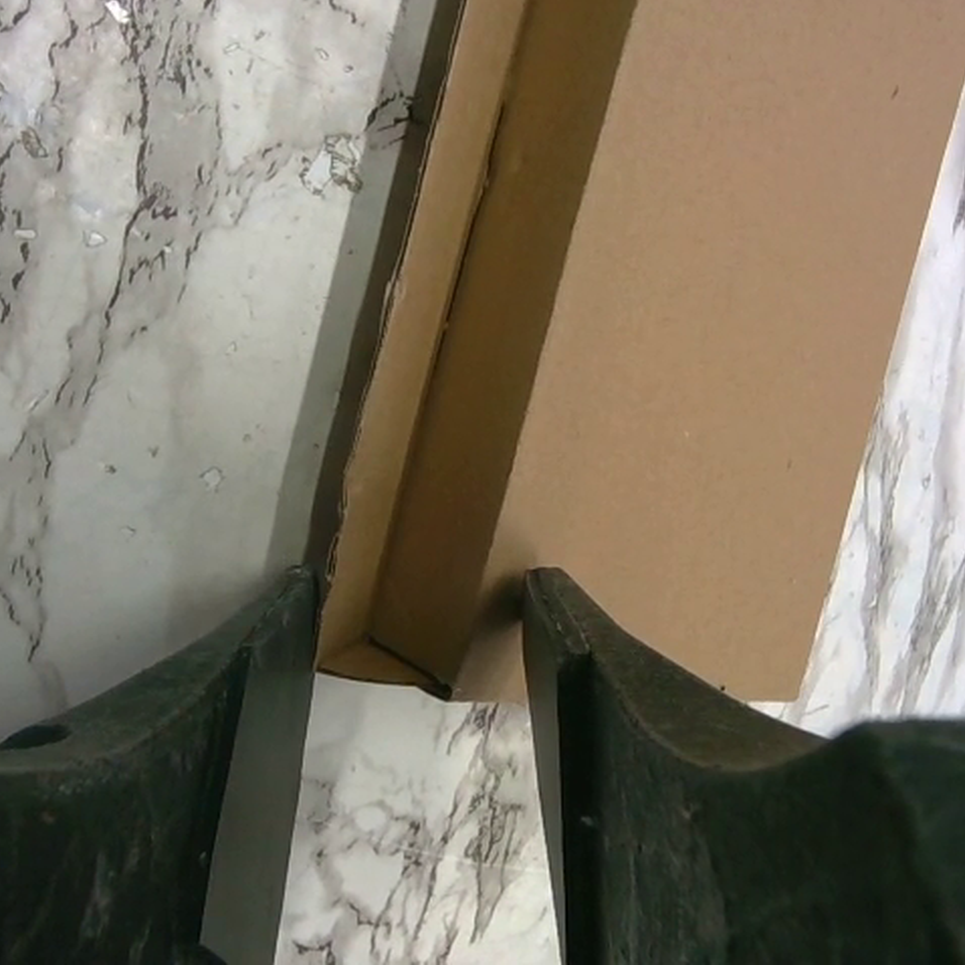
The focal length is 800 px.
The remaining forward travel before the fingers are even with the box seen at (647, 293) is 1.8 inches.
The off-center distance of the box seen at (647, 293) from the gripper centerline is 1.8 inches right.
